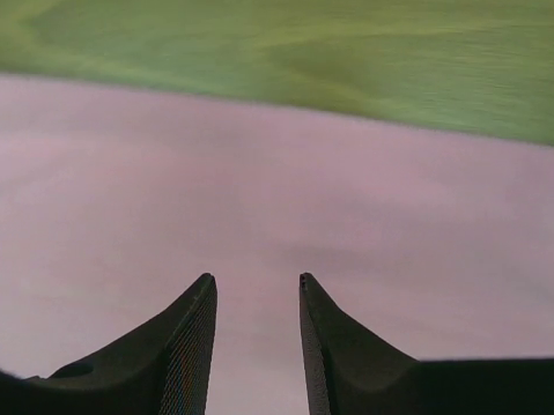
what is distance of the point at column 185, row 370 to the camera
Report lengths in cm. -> 9.6 centimeters.
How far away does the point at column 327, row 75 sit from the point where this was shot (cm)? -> 18.9 centimeters.
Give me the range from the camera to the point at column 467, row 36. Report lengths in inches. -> 7.1 inches.
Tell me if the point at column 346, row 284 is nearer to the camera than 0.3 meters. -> Yes.
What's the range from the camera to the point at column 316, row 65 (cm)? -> 18.9 centimeters.
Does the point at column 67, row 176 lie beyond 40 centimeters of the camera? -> No.
